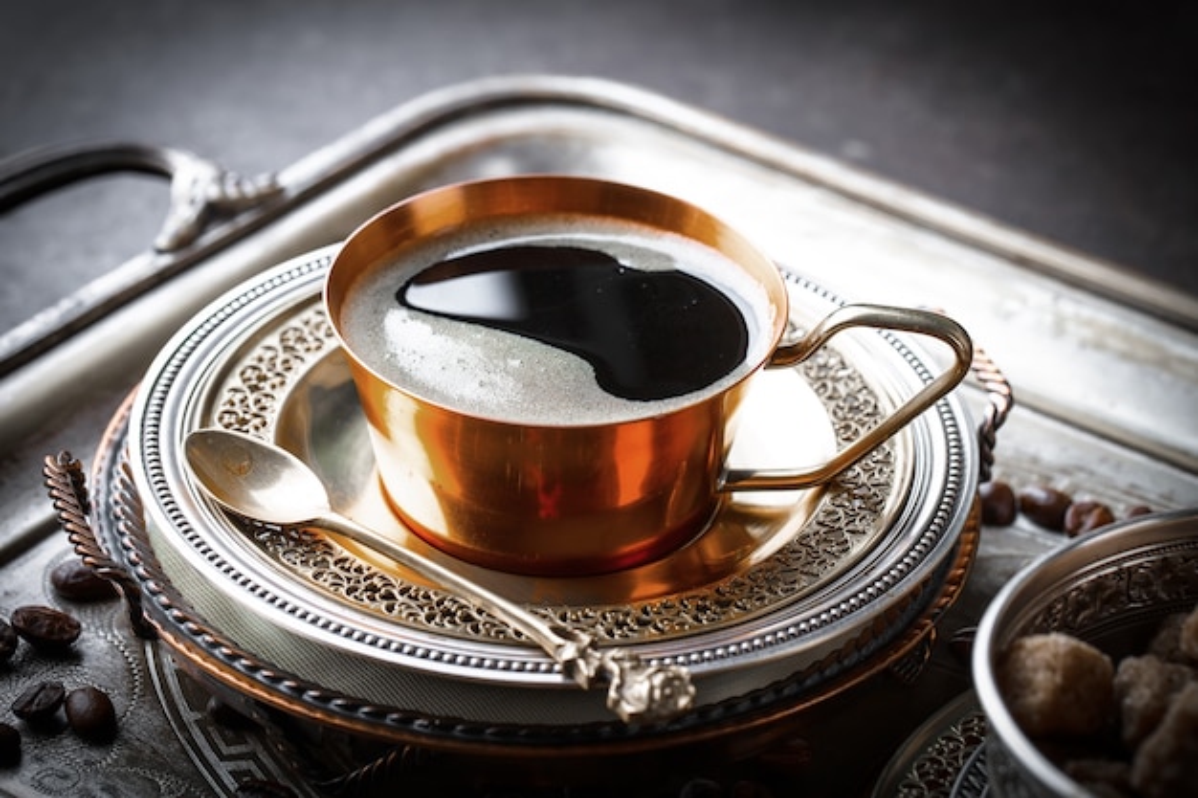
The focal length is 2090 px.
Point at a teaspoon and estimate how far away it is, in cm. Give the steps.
Location: (310, 506)
Endpoints: (188, 441), (686, 709)
Size in pixels = √((686 − 188)² + (709 − 441)²) = 566 px
True size ≈ 10.9 cm
Distance = focal length × true size / size in pixels = 2090 × 10.9 / 566 = 40.2 cm
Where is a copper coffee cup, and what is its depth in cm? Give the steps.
Location: (584, 464)
Endpoints: (360, 400), (934, 400)
Size in pixels = 934 − 360 = 574 px
True size ≈ 10.9 cm
Distance = focal length × true size / size in pixels = 2090 × 10.9 / 574 = 39.7 cm
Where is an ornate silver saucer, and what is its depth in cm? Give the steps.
Location: (462, 663)
Endpoints: (102, 532), (959, 571)
Size in pixels = √((959 − 102)² + (571 − 532)²) = 858 px
True size ≈ 16.2 cm
Distance = focal length × true size / size in pixels = 2090 × 16.2 / 858 = 39.5 cm
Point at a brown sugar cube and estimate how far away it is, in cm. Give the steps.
Location: (1057, 686)
Endpoints: (1001, 659), (1110, 710)
Size in pixels = √((1110 − 1001)² + (710 − 659)²) = 120 px
True size ≈ 2.1 cm
Distance = focal length × true size / size in pixels = 2090 × 2.1 / 120 = 36.6 cm
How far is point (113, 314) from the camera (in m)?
0.499
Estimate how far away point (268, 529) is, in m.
0.401
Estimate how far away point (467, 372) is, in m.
0.406
